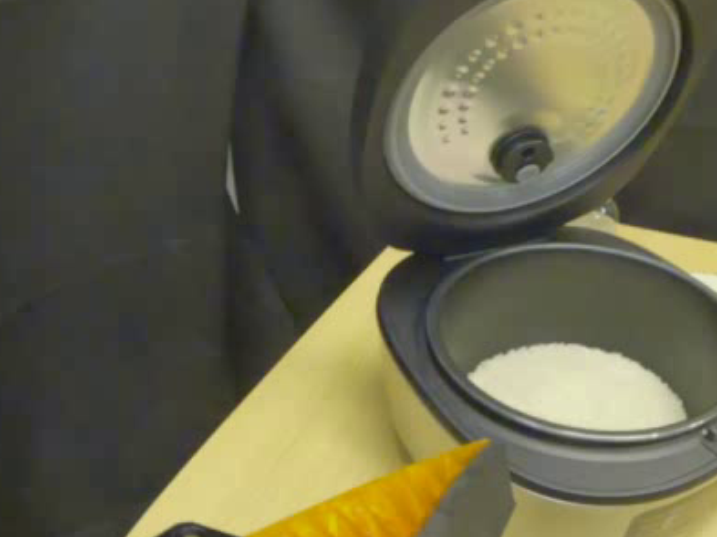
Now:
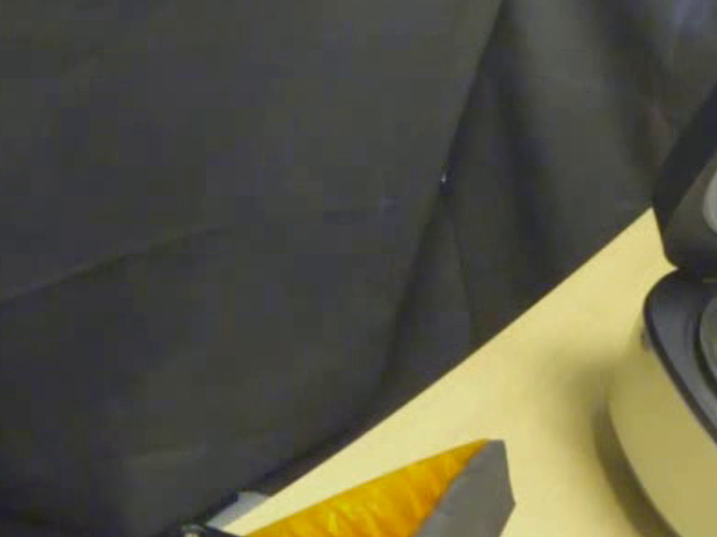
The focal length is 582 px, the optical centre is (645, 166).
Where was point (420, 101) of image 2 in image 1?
[186, 128]
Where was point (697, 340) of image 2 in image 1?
[427, 333]
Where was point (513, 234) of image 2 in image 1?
[318, 246]
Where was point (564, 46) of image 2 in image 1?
[316, 43]
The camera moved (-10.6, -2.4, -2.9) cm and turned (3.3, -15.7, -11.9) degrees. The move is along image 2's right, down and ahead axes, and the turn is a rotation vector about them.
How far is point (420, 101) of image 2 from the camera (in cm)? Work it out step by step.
In image 1: (186, 128)
Lens distortion: too large to triangulate
Depth by eye: about 88.8 cm
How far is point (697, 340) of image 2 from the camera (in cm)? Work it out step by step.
In image 1: (427, 333)
Lens distortion: too large to triangulate
Depth by eye: about 40.6 cm
